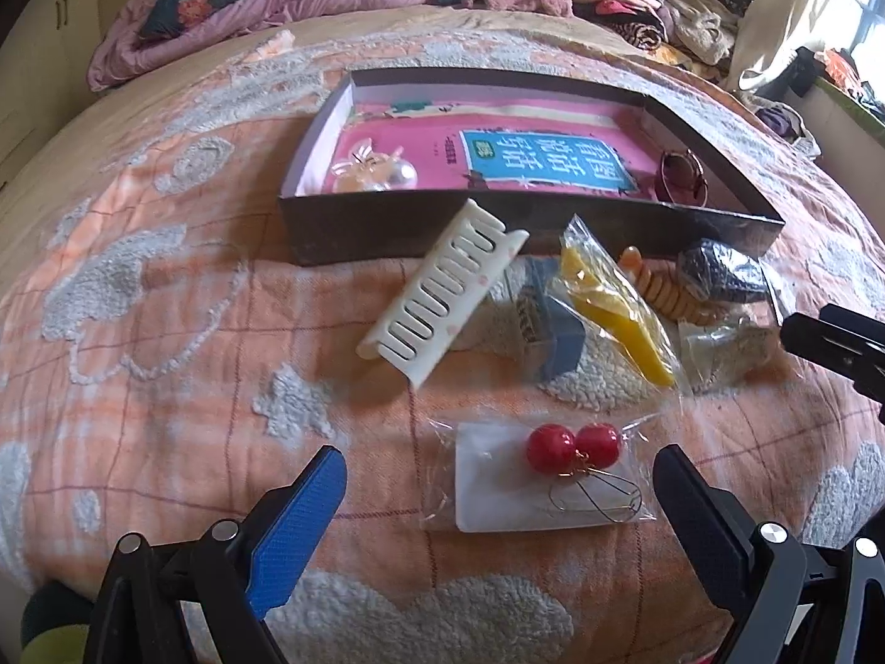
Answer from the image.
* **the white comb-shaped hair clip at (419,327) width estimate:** 25 mm
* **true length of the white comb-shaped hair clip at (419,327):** 66 mm
